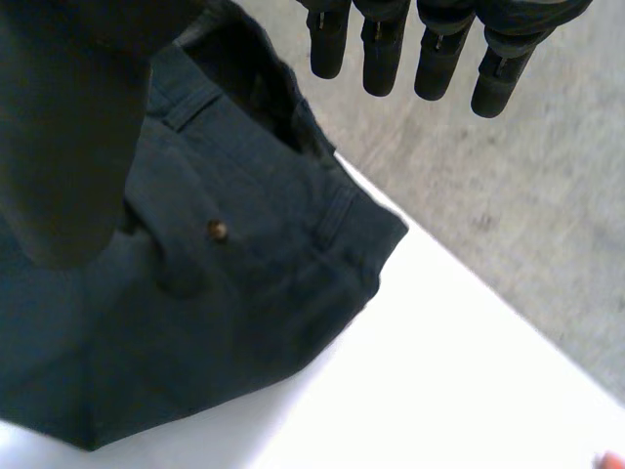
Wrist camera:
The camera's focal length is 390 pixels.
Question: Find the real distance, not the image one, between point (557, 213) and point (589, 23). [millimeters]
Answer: Close to 245 mm.

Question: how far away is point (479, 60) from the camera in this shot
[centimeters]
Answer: 55.5 cm or so.

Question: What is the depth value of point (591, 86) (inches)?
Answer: Maybe 19.5 in.

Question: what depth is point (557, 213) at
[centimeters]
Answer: The camera is 53.7 cm from point (557, 213).

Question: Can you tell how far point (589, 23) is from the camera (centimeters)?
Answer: 48.8 cm or so.

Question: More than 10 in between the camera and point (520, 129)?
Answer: yes

